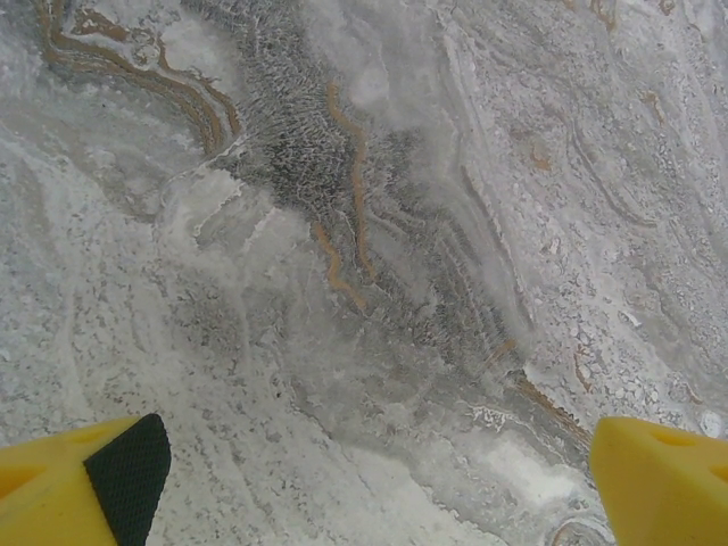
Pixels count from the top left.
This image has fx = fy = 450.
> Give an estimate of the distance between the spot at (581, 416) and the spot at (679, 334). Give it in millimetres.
55 millimetres
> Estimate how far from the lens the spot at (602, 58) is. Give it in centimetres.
Maybe 17.4 centimetres.
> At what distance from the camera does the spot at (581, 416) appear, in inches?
Looks like 6.0 inches.
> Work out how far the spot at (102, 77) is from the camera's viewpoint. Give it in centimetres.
That's 12.1 centimetres.
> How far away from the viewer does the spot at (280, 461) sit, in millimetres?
Approximately 123 millimetres.
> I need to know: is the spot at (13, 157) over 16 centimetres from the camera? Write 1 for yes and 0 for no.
0
